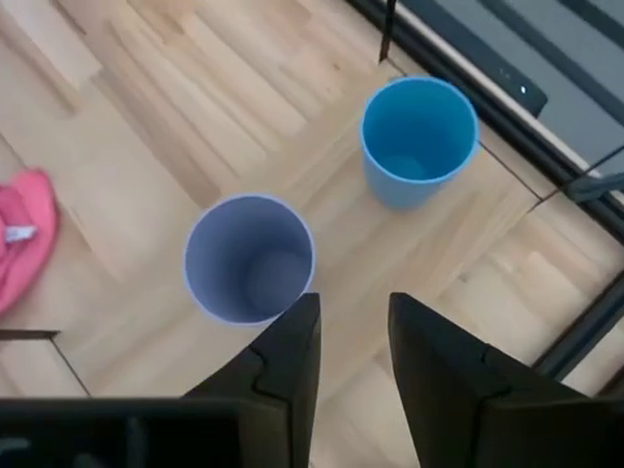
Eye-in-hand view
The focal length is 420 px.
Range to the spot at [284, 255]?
37 cm from the camera.

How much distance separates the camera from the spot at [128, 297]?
The depth is 37 cm.

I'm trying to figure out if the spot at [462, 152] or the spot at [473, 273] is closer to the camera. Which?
That's the spot at [462, 152].

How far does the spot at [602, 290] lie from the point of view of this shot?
I'd say 38 cm.

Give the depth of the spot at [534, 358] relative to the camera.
Maybe 38 cm.

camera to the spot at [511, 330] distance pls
Its depth is about 38 cm.

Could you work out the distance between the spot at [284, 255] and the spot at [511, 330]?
About 22 cm apart.

